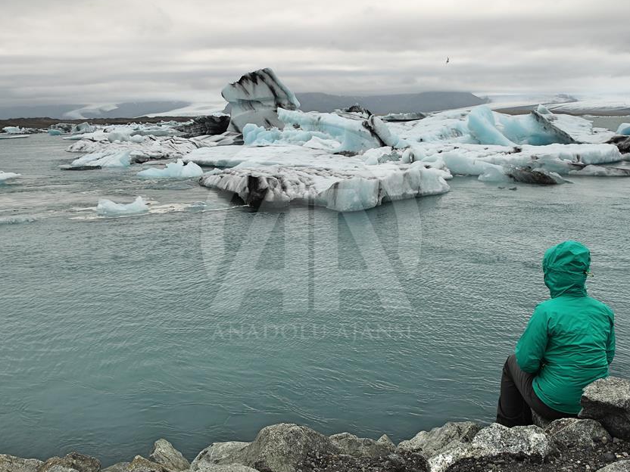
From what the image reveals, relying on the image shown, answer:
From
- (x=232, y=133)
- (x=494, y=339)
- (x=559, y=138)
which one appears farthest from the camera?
(x=232, y=133)

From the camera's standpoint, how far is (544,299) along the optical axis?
259 inches

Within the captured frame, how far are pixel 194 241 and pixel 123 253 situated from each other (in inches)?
51.2

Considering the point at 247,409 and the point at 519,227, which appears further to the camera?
the point at 519,227

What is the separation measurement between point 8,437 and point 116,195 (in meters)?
11.6

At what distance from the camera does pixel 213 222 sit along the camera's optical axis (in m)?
11.6

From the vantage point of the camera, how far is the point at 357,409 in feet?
14.3

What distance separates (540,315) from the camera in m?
3.01

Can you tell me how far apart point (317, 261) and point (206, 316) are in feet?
8.75

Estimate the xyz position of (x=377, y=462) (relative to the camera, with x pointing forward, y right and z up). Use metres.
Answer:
(2.99, 0.33, -1.19)

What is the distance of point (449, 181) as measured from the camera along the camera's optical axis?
1757 cm

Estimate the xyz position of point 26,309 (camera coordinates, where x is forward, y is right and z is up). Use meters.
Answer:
(6.63, -3.36, -0.86)

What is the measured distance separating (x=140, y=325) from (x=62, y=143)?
3912 centimetres

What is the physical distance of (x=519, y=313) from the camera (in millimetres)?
6154

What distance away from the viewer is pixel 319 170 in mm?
15545

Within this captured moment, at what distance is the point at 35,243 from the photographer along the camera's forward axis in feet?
32.0

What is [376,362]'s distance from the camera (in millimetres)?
5114

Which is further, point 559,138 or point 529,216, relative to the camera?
point 559,138

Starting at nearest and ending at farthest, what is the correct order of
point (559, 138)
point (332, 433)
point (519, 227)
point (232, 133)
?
point (332, 433), point (519, 227), point (559, 138), point (232, 133)

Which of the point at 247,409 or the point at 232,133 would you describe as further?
the point at 232,133

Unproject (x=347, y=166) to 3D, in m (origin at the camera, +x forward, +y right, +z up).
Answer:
(16.77, 0.94, 2.04)

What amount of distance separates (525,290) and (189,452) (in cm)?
462

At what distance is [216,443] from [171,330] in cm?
247
